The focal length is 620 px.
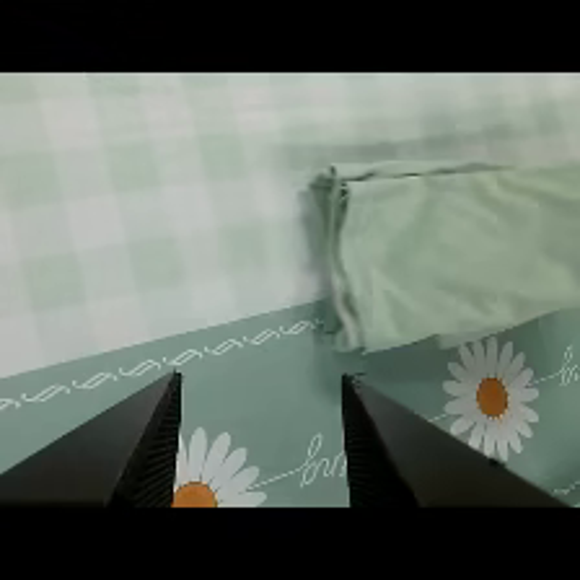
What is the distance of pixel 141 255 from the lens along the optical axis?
47.7 cm

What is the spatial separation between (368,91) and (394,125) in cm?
4.0

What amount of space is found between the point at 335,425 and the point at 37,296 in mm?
258

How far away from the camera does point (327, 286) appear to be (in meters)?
0.540

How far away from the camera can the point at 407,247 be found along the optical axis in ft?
1.798

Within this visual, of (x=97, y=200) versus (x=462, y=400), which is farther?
(x=462, y=400)

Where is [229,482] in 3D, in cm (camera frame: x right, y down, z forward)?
(-3.2, 14.1, 47.9)

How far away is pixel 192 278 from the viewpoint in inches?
19.34

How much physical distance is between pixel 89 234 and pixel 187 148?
0.108 metres

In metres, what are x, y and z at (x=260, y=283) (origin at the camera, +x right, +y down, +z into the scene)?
(-0.008, -0.014, 0.514)

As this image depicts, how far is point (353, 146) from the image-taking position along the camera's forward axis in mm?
570

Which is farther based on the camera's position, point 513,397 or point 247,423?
point 513,397

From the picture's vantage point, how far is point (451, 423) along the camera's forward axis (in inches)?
22.56

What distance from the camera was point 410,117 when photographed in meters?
0.601

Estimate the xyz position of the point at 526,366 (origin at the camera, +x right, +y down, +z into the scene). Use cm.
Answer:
(25.5, 6.6, 61.9)

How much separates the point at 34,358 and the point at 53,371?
0.050ft

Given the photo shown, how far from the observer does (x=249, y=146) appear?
527 mm

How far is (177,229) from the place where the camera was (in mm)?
491

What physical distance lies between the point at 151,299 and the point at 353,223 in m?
0.192

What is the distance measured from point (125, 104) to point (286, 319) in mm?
214
